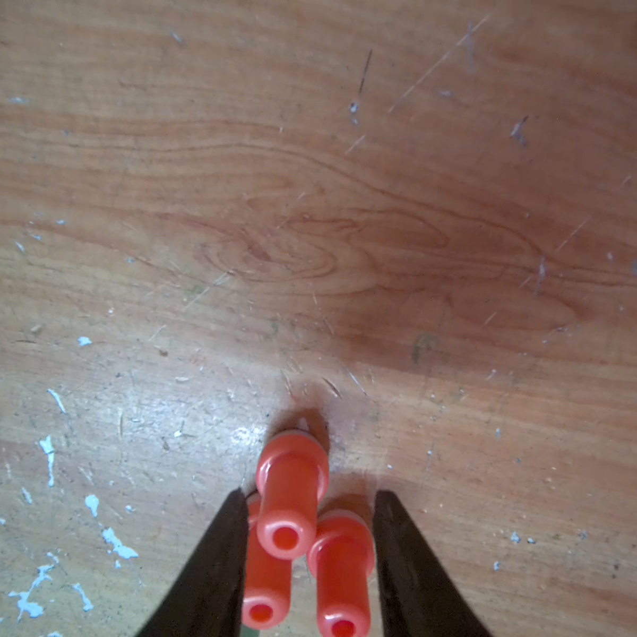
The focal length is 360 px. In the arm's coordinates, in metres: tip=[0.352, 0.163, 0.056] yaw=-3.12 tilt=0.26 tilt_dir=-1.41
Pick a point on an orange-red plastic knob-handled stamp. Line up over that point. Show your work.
Orange-red plastic knob-handled stamp: pixel (292, 476)
Where the gripper would land: (318, 440)
Offset right in the image ≈ -0.007 m
Offset up in the image ≈ -0.004 m
Image right, in the arm's axes = (cos(yaw), sin(yaw)) = (cos(-3.12), sin(-3.12)) = (-1.000, -0.022)
Image up, in the arm's axes = (-sin(yaw), cos(yaw)) = (0.022, -1.000)
Move = offset right × image right + offset up × image up = -0.007 × (-1.000, -0.022) + (-0.004) × (0.022, -1.000) = (0.007, 0.004) m
Goal = tip + move = (0.352, 0.163) + (0.007, 0.004) = (0.359, 0.167) m
Length of the move = √(0.007² + 0.004²) = 0.008 m
Lined up before moving (within 0.02 m)? 0.008 < 0.02, so yes
